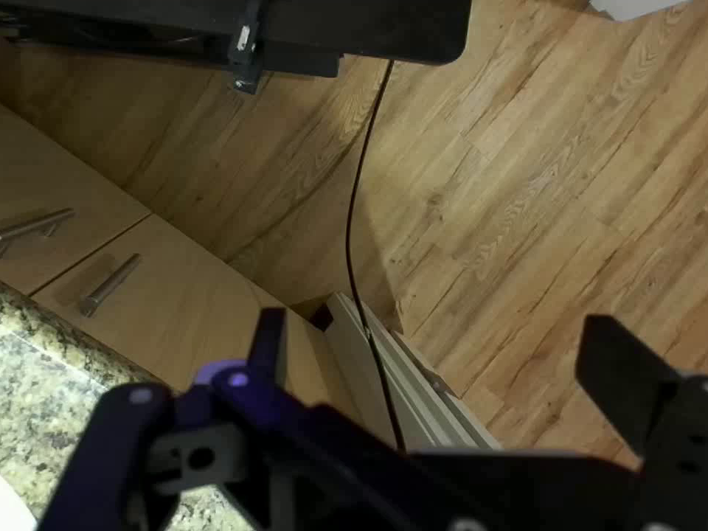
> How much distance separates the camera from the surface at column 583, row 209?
Depth: 138.7 cm.
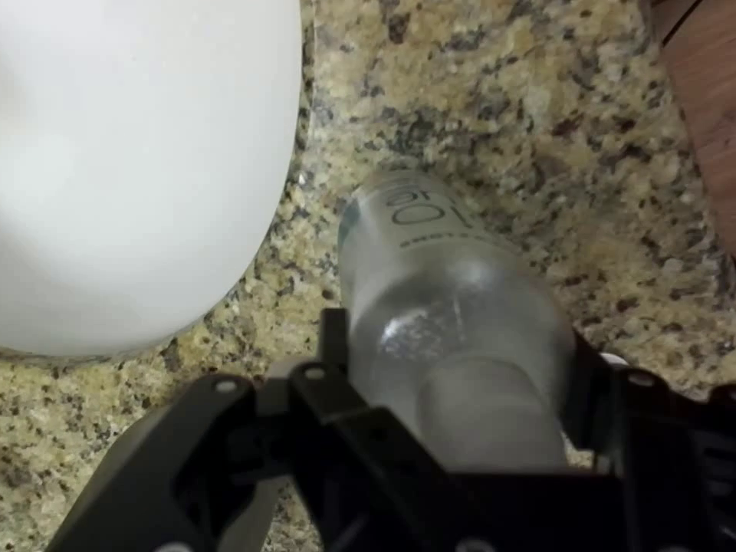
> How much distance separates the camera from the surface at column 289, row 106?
Depth: 24.5 cm.
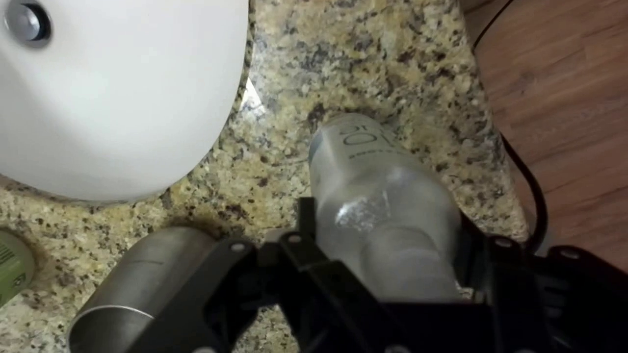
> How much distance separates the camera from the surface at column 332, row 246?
Depth: 13.5 cm.
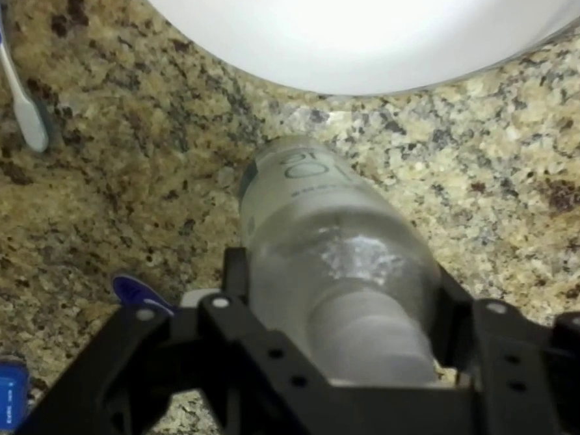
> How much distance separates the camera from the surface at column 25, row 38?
Depth: 21.5 cm.
